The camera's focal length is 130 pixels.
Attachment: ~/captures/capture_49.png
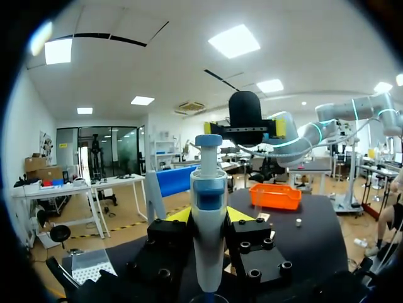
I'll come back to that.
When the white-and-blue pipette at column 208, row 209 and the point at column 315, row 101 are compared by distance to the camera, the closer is the white-and-blue pipette at column 208, row 209.
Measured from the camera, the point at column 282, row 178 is 3.62 m away.
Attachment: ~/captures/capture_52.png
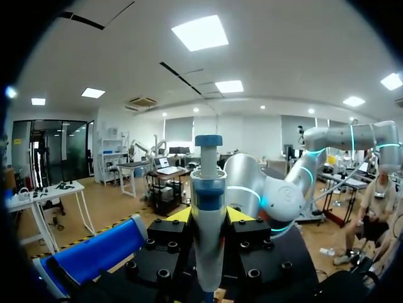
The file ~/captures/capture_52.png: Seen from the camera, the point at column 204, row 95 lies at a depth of 3.53 m.
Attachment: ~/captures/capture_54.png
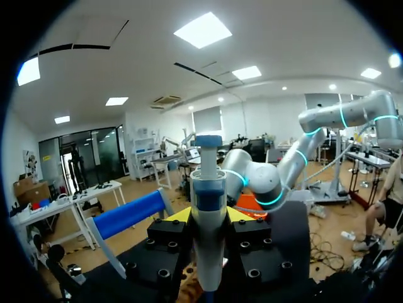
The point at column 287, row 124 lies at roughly 4.35 m from the camera.
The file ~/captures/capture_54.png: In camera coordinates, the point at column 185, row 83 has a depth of 3.03 m.
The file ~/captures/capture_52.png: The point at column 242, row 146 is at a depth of 5.13 m.
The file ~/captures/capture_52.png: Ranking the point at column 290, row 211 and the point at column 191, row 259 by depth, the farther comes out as the point at column 191, row 259.
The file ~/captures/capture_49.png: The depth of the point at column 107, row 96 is 2.52 m.
